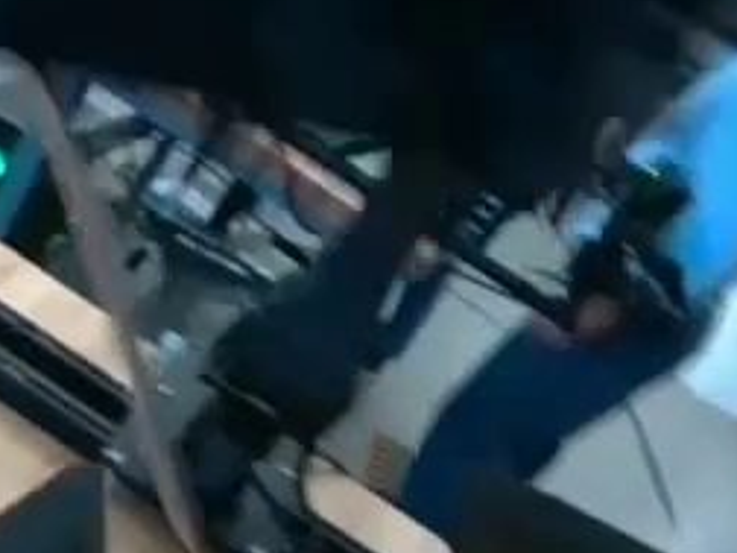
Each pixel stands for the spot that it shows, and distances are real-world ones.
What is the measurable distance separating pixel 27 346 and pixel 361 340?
0.25 meters

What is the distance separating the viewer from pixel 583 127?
5.32 inches

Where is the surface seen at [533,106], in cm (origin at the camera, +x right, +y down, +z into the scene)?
(2.2, -2.3, 13.7)

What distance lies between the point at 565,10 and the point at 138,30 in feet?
0.18

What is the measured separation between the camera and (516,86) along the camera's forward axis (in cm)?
13.8

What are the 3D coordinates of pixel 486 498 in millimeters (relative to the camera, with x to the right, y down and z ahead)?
(12, 23, 99)

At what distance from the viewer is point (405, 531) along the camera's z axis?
2.424 ft

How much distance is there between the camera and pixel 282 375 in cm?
55.3

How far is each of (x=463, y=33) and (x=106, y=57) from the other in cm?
4.9

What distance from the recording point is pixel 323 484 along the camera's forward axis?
716mm

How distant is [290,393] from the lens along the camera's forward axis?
55.6 centimetres

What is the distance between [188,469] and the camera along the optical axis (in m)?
0.58

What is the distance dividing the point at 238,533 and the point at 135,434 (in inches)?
3.88

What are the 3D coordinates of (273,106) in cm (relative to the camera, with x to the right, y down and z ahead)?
(-1.3, -2.2, 12.7)

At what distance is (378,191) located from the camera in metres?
0.53

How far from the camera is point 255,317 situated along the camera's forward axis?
546 millimetres

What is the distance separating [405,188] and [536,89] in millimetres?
391
